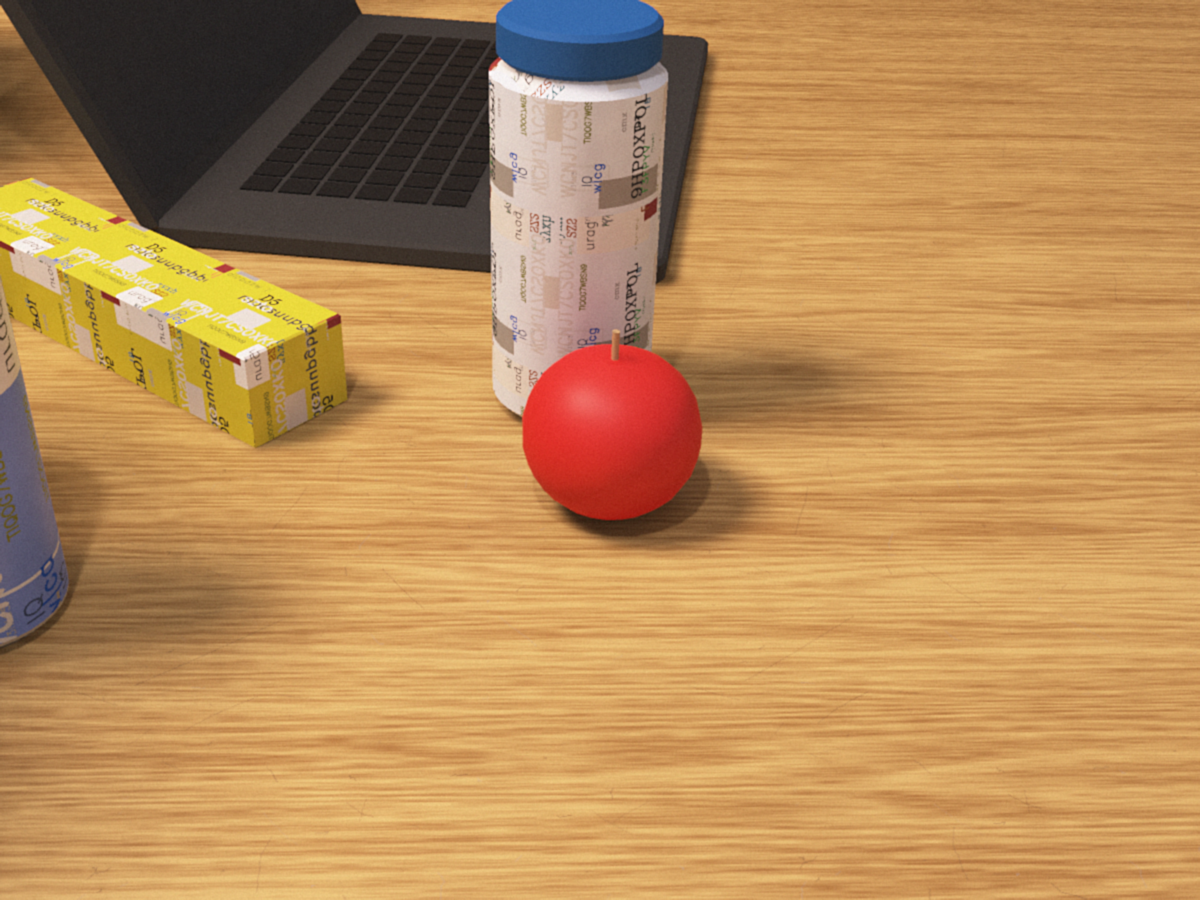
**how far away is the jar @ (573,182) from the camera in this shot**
It's about 45.7 cm away.

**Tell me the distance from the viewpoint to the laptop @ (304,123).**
Roughly 74.7 cm.

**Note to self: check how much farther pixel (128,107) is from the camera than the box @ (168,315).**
Roughly 13.4 cm.

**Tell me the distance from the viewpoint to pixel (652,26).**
Close to 44.7 cm.

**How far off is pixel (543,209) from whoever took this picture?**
Its depth is about 46.5 cm.

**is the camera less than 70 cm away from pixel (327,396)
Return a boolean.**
True

